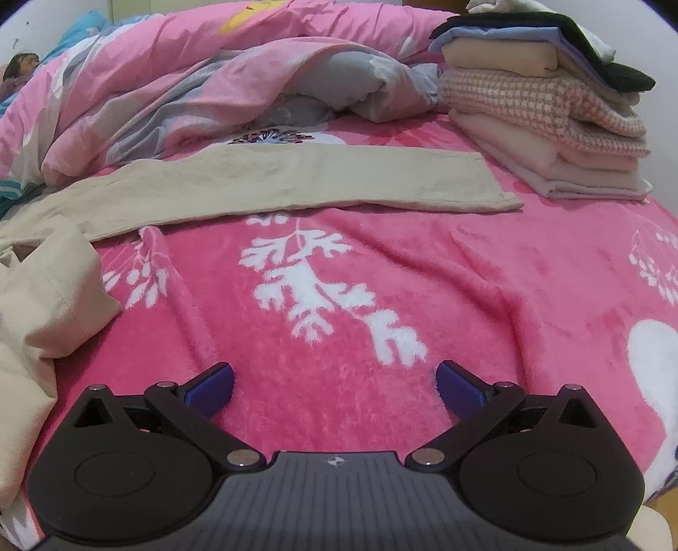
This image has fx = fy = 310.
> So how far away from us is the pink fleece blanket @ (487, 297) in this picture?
It's 15.9 centimeters away.
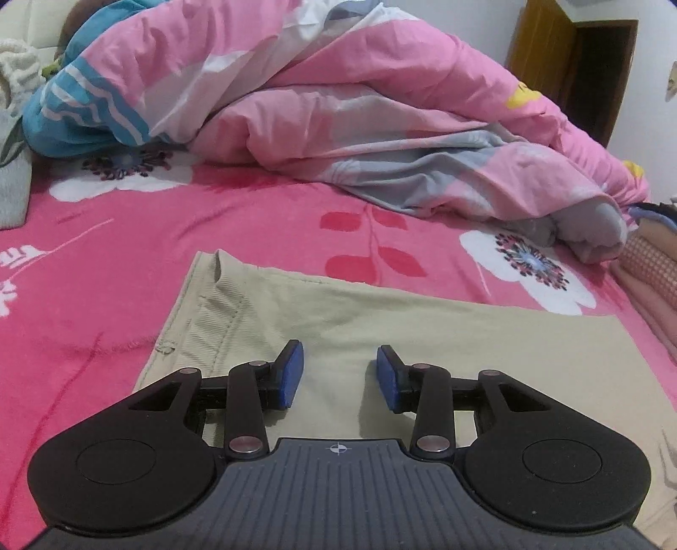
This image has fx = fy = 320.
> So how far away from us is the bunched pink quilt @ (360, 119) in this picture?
It's 34.8 centimeters away.
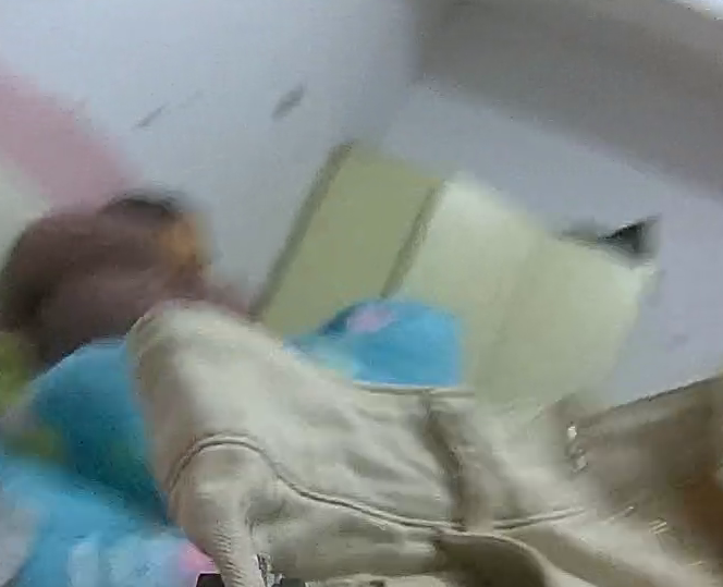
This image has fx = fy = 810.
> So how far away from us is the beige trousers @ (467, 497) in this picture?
It's 17.0 centimeters away.
